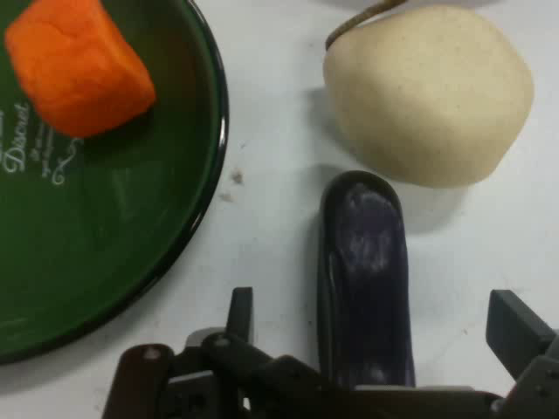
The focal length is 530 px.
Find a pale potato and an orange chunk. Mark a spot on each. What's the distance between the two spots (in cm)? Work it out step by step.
Pale potato: at (429, 92), depth ≈ 20.6 cm
Orange chunk: at (79, 66), depth ≈ 22.9 cm
Gap in the image plane ≈ 14.5 cm
Depth gap = 22.9 - 20.6 = 2.3 cm
Total distance = sqrt(gap in the image plane^2 + depth gap^2) = sqrt(14.5^2 + 2.3^2) = 14.7 cm
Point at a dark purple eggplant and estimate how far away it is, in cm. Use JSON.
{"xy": [363, 253], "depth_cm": 21.3}
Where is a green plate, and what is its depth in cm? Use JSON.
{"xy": [131, 218], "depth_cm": 26.2}
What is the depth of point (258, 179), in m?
0.266
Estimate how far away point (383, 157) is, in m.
0.234
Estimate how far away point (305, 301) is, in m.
0.249
